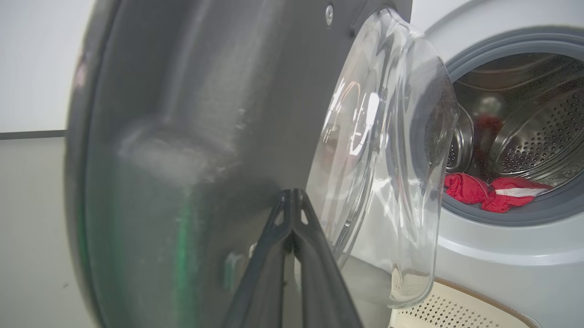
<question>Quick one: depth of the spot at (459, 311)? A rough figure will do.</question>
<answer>Close to 0.51 meters.</answer>
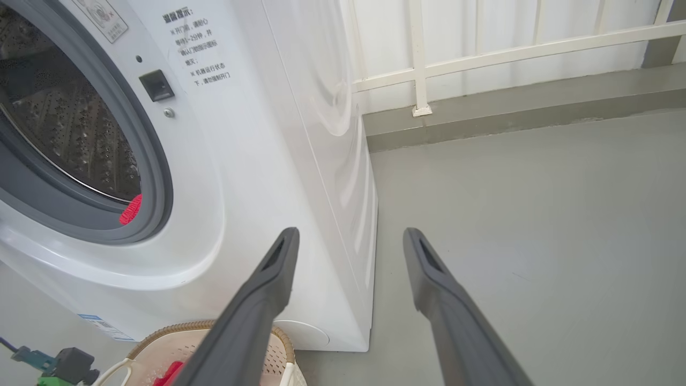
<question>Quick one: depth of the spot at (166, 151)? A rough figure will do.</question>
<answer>Close to 0.26 meters.</answer>
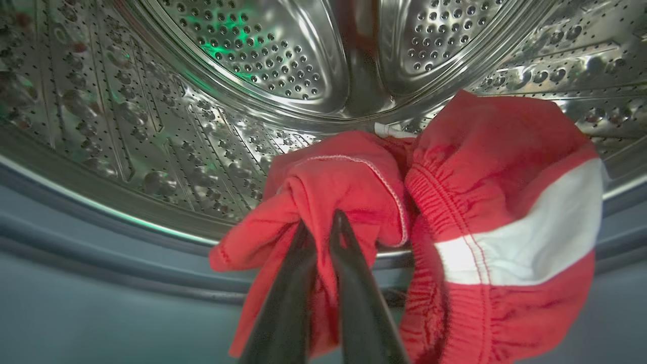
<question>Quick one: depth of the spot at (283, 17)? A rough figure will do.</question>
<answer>Close to 0.29 meters.</answer>
